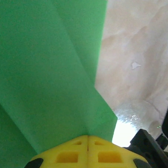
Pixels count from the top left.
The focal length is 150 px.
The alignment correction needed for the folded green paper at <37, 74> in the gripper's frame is 2.1 centimetres left and 5.1 centimetres up.
